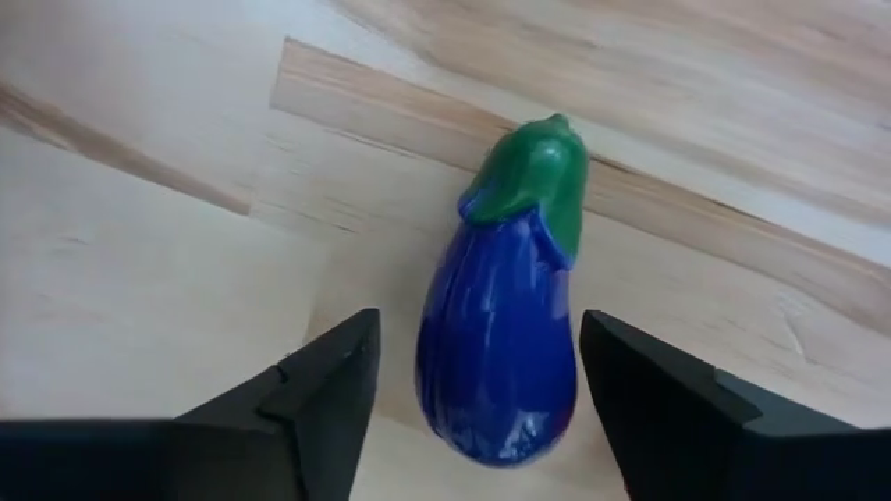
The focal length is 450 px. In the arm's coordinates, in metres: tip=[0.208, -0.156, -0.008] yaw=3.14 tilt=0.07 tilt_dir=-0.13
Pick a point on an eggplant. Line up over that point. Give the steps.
Eggplant: at (504, 323)
Going straight down, the gripper lands at: (490, 333)
Gap right in the image ≈ 0.002 m
Gap up in the image ≈ 0.014 m
Image right, in the arm's axes = (cos(yaw), sin(yaw)) = (cos(3.14), sin(3.14)) = (-1.000, 0.002)
Image up, in the arm's axes = (-sin(yaw), cos(yaw)) = (-0.002, -1.000)
Move = gap right × image right + gap up × image up = 0.002 × (-1.000, 0.002) + 0.014 × (-0.002, -1.000) = (-0.002, -0.014) m
Target = tip + move = (0.208, -0.156) + (-0.002, -0.014) = (0.206, -0.170) m
Distance to move = √((-0.002)² + (-0.014)²) = 0.014 m
Lined up before the move (within 0.02 m)? 0.014 < 0.02, so yes
